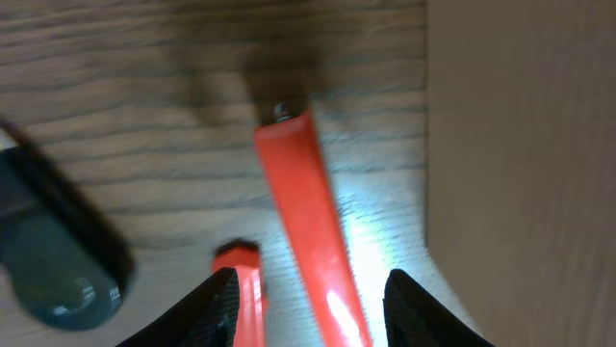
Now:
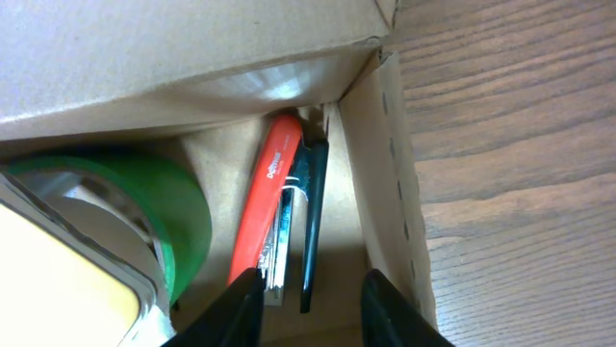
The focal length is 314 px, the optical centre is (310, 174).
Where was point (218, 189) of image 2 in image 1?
out of view
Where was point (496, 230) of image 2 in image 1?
out of view
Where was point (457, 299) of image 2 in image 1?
out of view
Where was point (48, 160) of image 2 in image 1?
out of view
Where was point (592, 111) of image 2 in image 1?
out of view
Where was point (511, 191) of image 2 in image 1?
out of view
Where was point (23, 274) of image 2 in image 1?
out of view
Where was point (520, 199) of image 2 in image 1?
out of view
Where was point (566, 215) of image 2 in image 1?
out of view
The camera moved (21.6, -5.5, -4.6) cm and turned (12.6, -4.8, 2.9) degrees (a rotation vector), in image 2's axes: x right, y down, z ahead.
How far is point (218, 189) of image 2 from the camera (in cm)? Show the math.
Match in image 1: out of view, so can't triangulate
Depth: about 17.3 cm
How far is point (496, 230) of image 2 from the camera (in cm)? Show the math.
Match in image 1: out of view, so can't triangulate
Depth: about 17.7 cm
